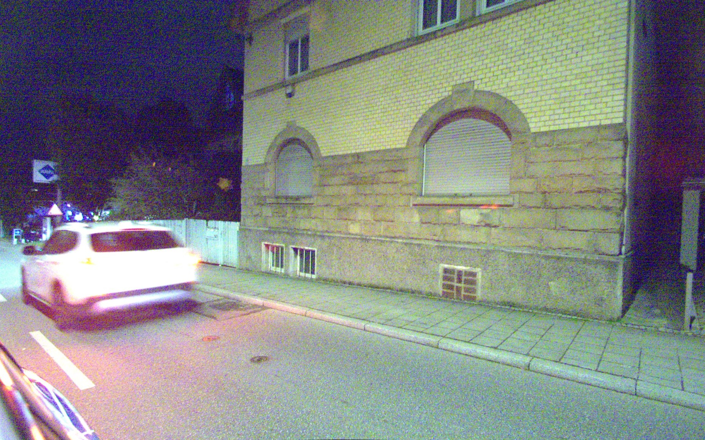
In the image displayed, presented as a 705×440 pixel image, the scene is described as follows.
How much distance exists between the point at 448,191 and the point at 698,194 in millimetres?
7315

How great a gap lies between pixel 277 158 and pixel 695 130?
18.4 metres

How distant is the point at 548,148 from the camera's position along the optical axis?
18.1 ft

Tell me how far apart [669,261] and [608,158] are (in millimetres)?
7266

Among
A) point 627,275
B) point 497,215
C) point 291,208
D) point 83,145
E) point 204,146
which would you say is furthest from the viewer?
point 204,146

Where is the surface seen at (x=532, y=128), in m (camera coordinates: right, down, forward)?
(2.87, -1.36, 5.67)

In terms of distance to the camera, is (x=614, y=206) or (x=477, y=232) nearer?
(x=614, y=206)

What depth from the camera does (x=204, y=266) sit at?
512cm

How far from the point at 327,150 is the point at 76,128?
91.3 ft

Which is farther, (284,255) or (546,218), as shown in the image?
(284,255)

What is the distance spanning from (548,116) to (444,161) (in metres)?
1.86

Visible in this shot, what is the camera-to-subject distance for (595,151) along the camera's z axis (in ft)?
16.8

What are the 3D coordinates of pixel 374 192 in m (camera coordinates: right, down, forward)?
(0.57, -0.54, 7.64)

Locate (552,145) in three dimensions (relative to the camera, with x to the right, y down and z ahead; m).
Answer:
(3.08, -1.07, 5.50)

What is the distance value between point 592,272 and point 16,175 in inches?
1916

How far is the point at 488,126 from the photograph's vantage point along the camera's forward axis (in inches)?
248

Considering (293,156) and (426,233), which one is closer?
(426,233)

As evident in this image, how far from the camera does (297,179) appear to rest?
9623 millimetres

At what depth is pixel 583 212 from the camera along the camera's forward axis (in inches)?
206

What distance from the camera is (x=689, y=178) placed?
10901 mm

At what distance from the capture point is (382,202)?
752cm

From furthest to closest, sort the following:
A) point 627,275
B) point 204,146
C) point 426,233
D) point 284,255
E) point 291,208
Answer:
point 204,146, point 284,255, point 291,208, point 426,233, point 627,275

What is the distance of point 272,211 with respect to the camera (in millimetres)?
9984
